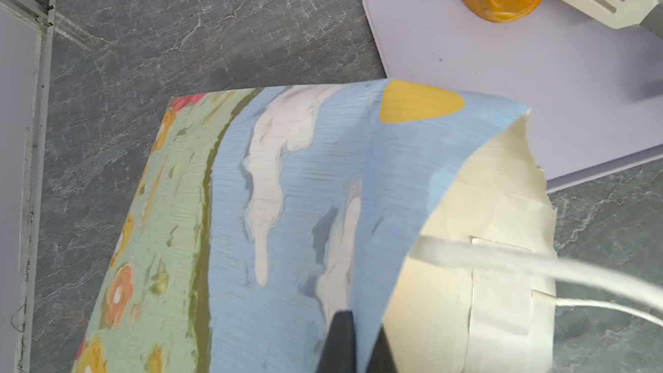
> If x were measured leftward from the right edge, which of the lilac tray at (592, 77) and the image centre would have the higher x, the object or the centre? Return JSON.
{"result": "the centre"}
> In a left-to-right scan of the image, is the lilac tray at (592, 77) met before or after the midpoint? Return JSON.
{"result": "after"}
